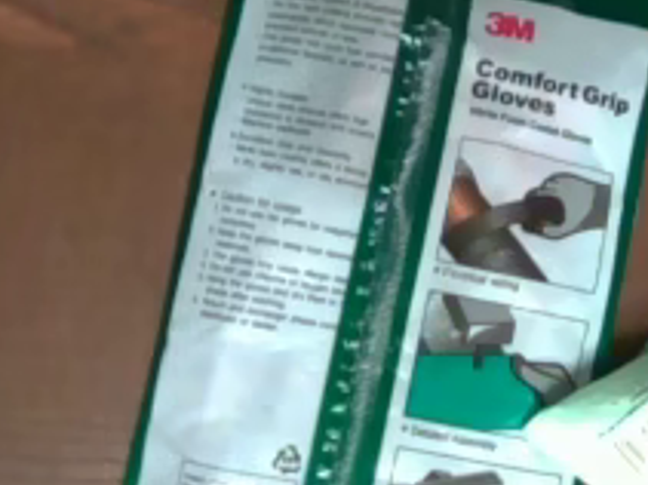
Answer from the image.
Estimate the real-world distance between point (538,449) and point (81,121). Just about 169mm.
Work out how far point (268,90) is from the camera's viewpoint. Roughly 301mm from the viewpoint.
point (523,458) further than 200mm from cam yep
distance camera point (204,185) 300mm, roughly.
